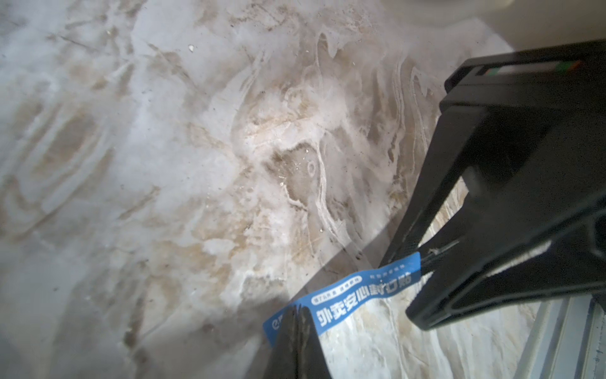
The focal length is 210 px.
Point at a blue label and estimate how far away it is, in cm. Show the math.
Pixel: (331, 303)
Endpoints: (337, 282), (351, 313)
Size in pixels = sqrt((351 - 337)^2 + (313 - 282)^2) = 34 px
Physical size ≈ 1.6 cm
Depth = focal length * physical size / size in pixels = 210 * 1.6 / 34 = 9.9 cm
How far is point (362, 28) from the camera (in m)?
0.18
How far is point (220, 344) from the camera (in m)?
0.09
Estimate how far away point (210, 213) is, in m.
0.10
